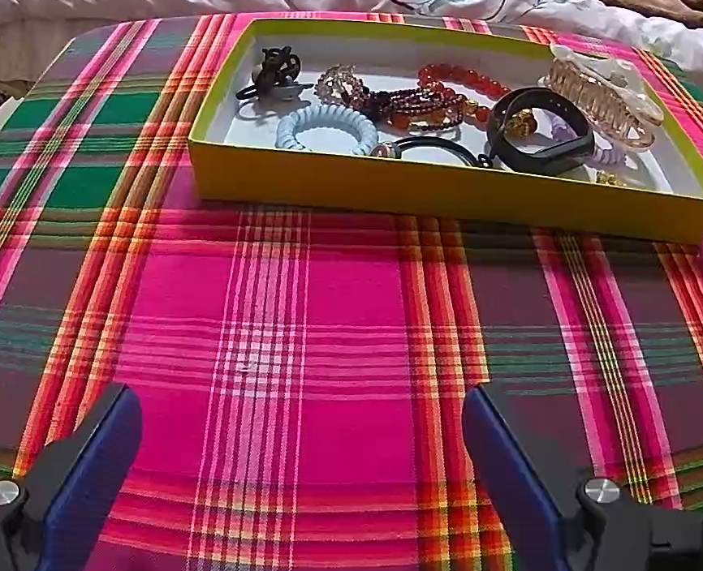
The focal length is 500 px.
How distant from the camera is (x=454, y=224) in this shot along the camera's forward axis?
0.759 ft

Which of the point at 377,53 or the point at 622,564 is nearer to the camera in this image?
the point at 622,564

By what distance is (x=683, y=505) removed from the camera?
0.490 ft

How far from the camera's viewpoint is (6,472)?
0.456 feet

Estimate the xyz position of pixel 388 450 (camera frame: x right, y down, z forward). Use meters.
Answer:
(0.013, 0.056, 0.163)

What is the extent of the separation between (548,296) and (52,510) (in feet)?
0.656

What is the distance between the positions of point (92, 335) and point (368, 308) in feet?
0.368

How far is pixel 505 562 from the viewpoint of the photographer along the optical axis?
0.140 m

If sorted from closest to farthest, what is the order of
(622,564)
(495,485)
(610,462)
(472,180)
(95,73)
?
(622,564)
(495,485)
(610,462)
(472,180)
(95,73)

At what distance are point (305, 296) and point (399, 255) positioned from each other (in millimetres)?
46

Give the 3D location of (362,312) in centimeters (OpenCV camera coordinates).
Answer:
(0.4, 1.1, 19.7)

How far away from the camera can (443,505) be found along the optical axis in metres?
0.152

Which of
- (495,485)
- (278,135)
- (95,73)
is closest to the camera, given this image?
(495,485)

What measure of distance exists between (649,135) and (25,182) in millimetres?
365

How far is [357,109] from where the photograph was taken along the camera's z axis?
0.877 feet

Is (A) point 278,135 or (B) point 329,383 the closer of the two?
(B) point 329,383

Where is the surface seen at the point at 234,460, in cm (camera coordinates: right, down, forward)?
(-3.8, 5.9, 15.6)

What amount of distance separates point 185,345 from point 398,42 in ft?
0.796

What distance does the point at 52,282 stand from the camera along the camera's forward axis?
7.59 inches

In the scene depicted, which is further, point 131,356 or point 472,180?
point 472,180

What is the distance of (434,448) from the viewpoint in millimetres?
164

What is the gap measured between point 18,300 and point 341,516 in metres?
0.162

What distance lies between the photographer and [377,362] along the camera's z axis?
0.184 m
